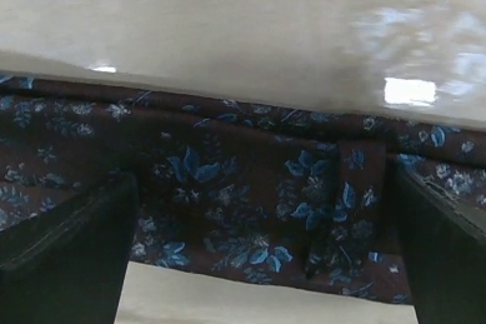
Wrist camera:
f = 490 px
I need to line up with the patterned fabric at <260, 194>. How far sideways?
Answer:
0.1 cm left
